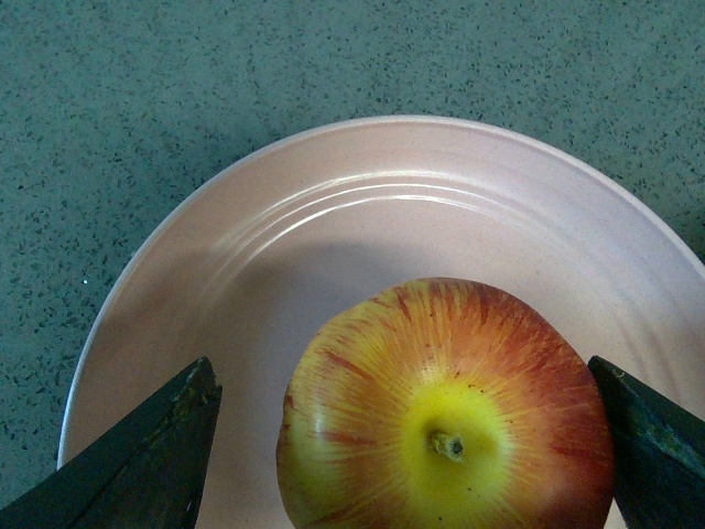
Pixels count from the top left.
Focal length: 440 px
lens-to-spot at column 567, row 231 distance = 154 millimetres
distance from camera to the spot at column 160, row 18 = 213 millimetres
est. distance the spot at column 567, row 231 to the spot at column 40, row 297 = 193 millimetres
